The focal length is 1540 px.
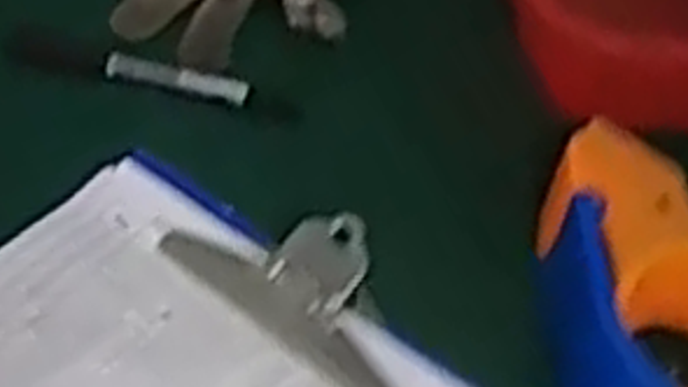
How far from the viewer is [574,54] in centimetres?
66.0

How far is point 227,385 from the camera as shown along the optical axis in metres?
0.596

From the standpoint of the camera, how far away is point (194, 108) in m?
0.723

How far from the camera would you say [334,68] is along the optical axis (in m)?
0.726

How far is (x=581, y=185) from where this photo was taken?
0.624 meters

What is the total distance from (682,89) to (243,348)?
0.699ft

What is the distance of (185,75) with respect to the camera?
2.344ft

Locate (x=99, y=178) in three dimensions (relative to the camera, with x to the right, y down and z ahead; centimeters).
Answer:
(-10.5, -0.6, 65.7)

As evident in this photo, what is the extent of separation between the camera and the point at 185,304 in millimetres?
620

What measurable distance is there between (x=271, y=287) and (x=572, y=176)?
5.13 inches

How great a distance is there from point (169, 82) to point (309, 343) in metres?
0.166

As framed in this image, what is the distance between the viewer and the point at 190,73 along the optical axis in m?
0.713

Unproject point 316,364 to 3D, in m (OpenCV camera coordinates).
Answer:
(-0.011, 0.068, 0.610)

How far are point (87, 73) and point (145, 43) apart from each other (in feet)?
0.103

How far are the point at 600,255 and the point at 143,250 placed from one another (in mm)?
186

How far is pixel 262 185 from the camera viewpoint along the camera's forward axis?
2.379 feet

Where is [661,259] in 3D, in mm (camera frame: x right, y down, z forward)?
(122, 26, 604)
